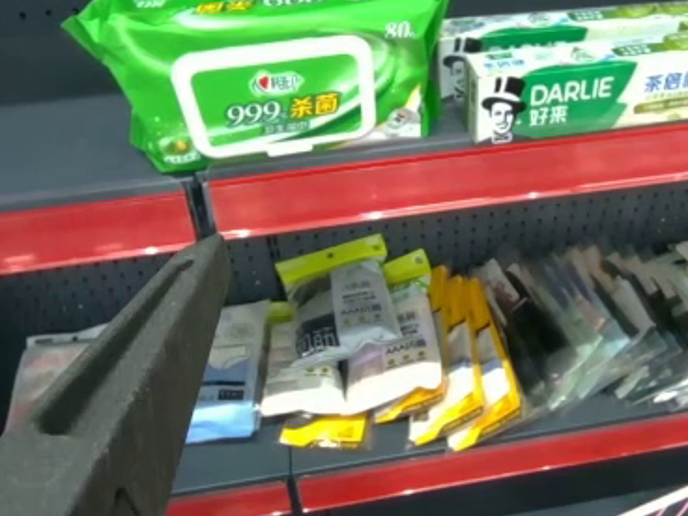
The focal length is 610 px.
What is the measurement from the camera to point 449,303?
2.670ft

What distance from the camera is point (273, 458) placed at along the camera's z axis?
812 mm

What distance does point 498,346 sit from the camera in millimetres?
765

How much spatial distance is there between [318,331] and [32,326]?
1.444 feet

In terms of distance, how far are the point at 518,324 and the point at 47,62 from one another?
0.612 meters

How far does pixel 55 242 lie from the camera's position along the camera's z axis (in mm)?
442

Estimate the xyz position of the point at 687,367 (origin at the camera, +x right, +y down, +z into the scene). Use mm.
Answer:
(500, 159, 839)

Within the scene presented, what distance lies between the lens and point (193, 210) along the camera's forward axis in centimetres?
44.5

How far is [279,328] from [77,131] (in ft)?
1.347

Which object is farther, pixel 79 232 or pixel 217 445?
pixel 217 445

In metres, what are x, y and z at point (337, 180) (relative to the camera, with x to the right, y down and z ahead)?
(-0.003, -0.056, 0.450)

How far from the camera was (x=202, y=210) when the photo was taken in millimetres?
449

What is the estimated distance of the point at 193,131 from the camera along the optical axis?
41.2 centimetres

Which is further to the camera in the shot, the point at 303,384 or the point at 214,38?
the point at 303,384

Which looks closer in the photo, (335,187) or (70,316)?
(335,187)

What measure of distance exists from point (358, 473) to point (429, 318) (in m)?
0.237

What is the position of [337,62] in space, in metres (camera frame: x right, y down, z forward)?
(-0.003, -0.121, 0.389)

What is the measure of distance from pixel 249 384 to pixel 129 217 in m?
0.388

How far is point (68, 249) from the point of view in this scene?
445mm

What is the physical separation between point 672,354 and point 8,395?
91.5 centimetres

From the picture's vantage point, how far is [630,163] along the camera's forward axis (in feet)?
1.579
